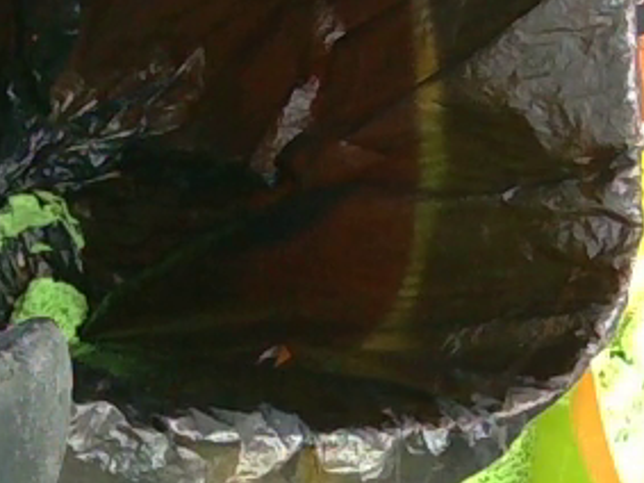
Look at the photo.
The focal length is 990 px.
**dist the black bag near (183, 5) to the spot at pixel (83, 315)?**
About 156 millimeters.

**distance from camera to the black bag near (183, 5)?**
About 466 millimeters.

**Camera-wise, the spot at pixel (604, 406) or the spot at pixel (337, 481), which is closer?**
It's the spot at pixel (337, 481).

**What's the camera depth reading for the spot at pixel (158, 454)?**
That's 207 millimeters.

